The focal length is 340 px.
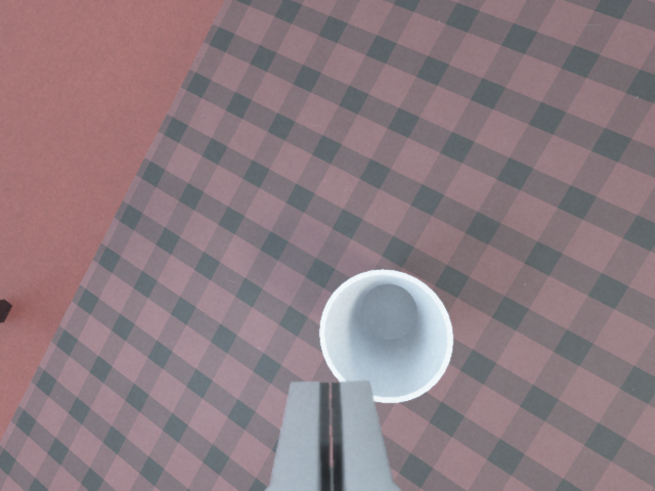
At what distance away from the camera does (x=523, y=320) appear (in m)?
0.284

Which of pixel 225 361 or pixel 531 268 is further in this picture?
pixel 225 361

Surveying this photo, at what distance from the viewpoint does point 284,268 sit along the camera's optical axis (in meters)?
0.330

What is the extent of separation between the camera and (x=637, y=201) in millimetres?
271

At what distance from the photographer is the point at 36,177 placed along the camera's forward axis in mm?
1516

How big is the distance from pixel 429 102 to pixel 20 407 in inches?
21.71

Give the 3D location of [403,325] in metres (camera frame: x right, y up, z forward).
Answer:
(0.068, -0.071, 0.300)

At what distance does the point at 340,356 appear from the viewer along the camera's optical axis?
8.88 inches

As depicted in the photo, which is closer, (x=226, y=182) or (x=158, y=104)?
(x=226, y=182)

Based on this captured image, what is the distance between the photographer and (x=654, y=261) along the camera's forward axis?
26.7cm

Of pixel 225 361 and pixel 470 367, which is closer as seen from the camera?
pixel 470 367

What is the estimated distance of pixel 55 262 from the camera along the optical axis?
1471 millimetres

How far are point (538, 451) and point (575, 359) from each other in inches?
3.21

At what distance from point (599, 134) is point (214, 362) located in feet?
1.321

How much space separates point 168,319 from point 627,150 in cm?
44.5

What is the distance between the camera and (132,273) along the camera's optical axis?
366mm

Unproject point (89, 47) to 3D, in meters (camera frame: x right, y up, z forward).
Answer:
(-1.047, 0.871, 1.489)
